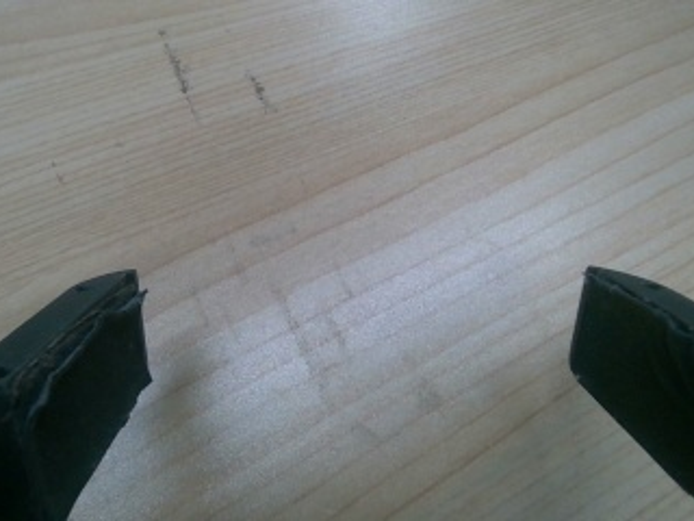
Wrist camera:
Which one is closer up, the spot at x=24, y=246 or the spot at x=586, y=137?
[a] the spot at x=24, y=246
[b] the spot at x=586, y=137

[a]

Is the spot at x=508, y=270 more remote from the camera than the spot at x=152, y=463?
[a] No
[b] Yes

[b]

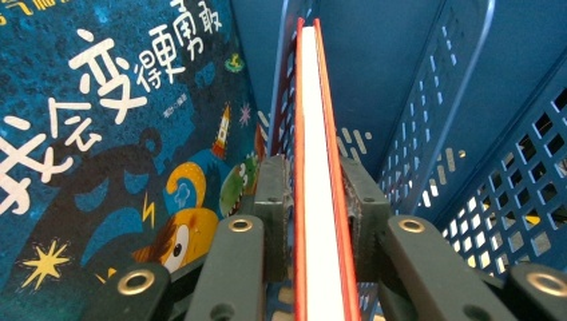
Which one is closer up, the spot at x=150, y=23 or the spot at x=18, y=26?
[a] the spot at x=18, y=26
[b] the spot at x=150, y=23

[a]

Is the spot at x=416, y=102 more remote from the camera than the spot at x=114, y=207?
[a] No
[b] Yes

[b]

